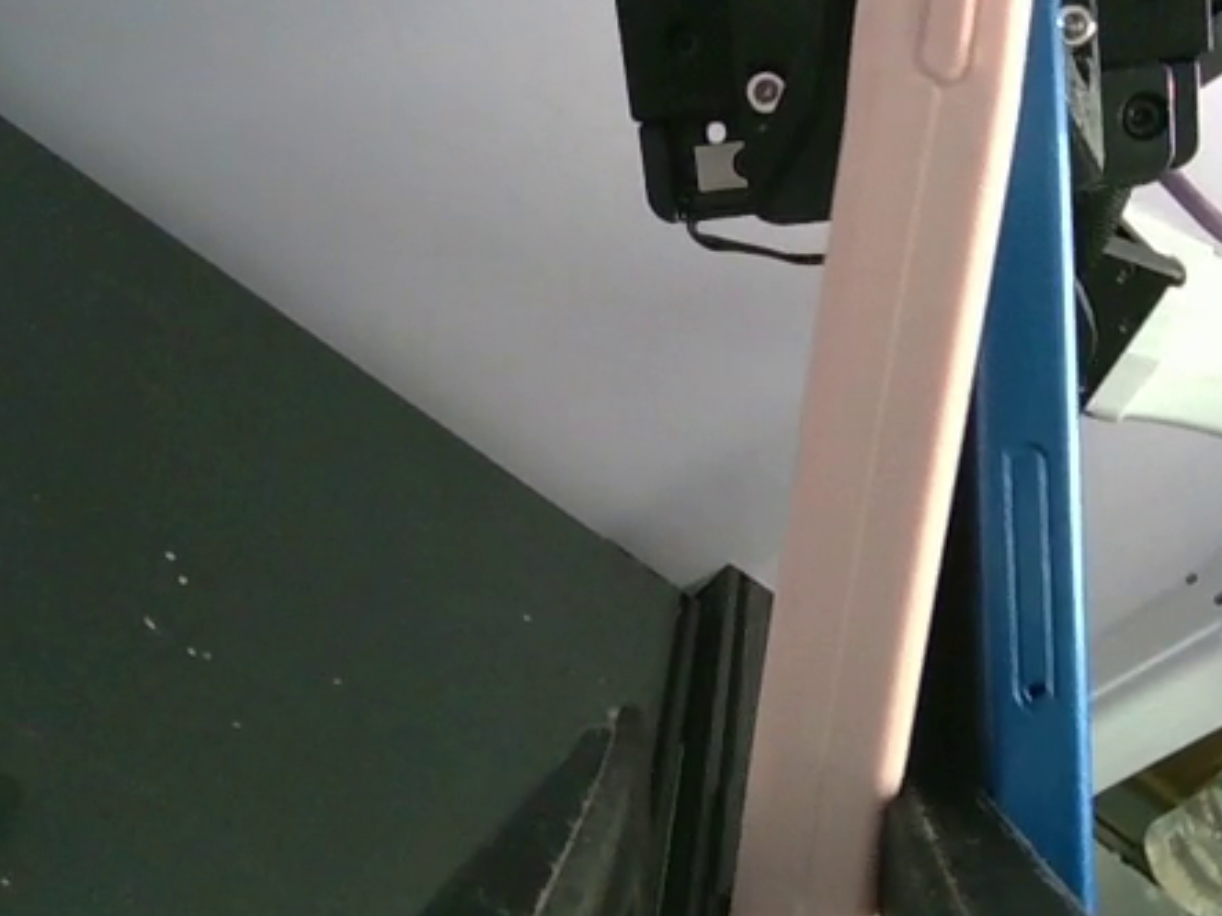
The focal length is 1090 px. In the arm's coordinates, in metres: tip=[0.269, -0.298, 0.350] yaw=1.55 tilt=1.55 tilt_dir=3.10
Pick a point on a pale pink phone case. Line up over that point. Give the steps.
Pale pink phone case: pixel (939, 59)
Where the gripper would land: (755, 779)
Error right in the picture ≈ -0.028 m, ignoring height (the point only appears right of the landing spot because of the viewpoint)
Error up in the picture ≈ 0.005 m
Picture right, in the arm's axes = (cos(yaw), sin(yaw)) = (cos(1.55), sin(1.55)) = (0.021, 1.000)
Picture up, in the arm's axes = (-sin(yaw), cos(yaw)) = (-1.000, 0.021)
Move = error right × picture right + error up × picture up = -0.028 × (0.021, 1.000) + 0.005 × (-1.000, 0.021) = (-0.006, -0.028) m
Target = tip + move = (0.269, -0.298) + (-0.006, -0.028) = (0.263, -0.326) m
Distance to move = √((-0.006)² + (-0.028)²) = 0.029 m
Lined up before moving (within 0.02 m)? 0.029 ≥ 0.02, so no
